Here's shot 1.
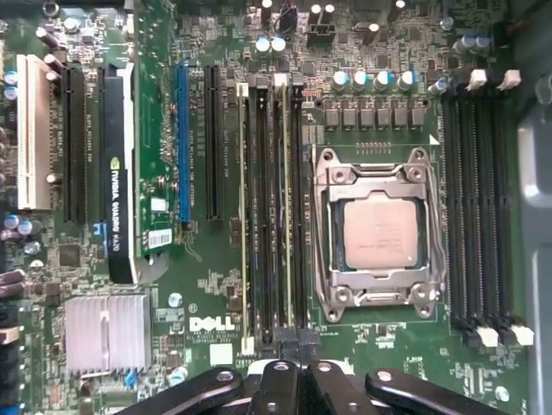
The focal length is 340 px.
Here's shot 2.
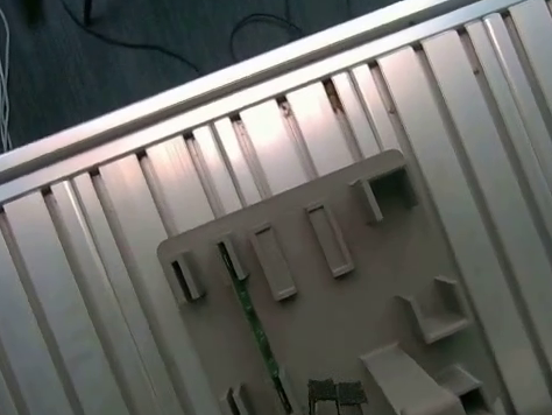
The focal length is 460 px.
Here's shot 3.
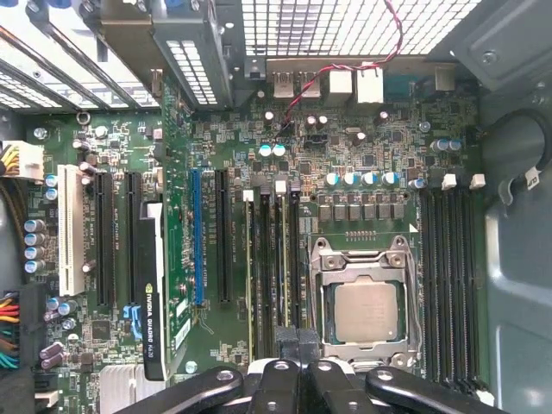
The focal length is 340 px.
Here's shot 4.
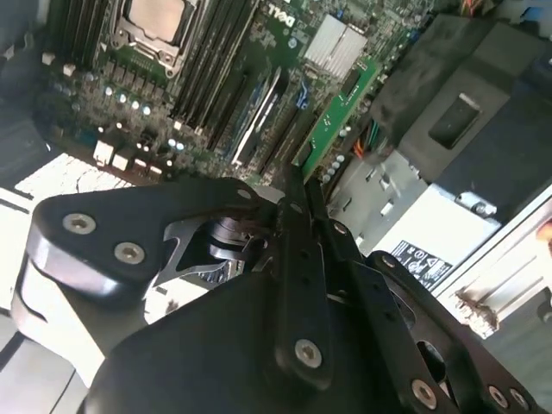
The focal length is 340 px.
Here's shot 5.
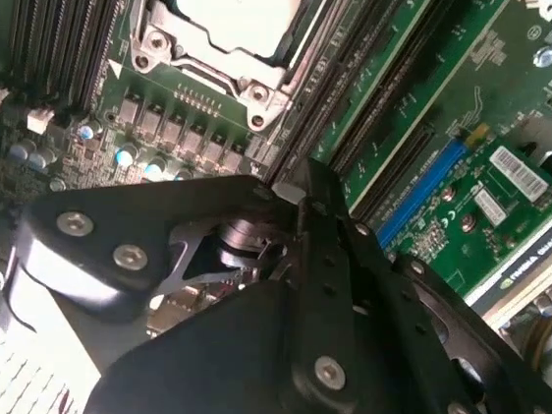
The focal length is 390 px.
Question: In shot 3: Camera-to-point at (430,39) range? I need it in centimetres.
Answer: ~19.1cm

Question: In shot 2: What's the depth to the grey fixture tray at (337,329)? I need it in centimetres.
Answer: ~35.3cm

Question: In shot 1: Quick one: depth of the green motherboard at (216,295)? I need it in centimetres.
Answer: ~20.3cm

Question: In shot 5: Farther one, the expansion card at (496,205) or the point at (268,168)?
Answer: the point at (268,168)

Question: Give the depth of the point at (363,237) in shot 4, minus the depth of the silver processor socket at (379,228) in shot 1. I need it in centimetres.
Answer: 8.6cm

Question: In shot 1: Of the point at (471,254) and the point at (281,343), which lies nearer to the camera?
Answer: the point at (281,343)

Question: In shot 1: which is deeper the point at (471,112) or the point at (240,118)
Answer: the point at (471,112)

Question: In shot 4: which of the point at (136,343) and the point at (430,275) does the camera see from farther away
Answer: the point at (430,275)

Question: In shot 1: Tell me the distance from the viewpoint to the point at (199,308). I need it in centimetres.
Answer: ~20.2cm

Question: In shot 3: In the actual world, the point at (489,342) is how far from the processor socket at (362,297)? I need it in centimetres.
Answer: ~9.9cm

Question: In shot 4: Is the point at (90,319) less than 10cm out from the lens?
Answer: yes

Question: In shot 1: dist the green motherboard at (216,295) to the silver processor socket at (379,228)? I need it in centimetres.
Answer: ~10.4cm

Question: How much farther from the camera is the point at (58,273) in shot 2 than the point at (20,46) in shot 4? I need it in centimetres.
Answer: 6.3cm

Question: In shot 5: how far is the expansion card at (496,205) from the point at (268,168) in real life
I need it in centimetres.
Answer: ~10.2cm

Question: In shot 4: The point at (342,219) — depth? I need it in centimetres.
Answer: ~33.9cm

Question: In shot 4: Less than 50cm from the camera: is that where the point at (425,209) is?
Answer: yes

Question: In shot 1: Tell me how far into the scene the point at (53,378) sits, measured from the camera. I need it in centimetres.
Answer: ~19.8cm

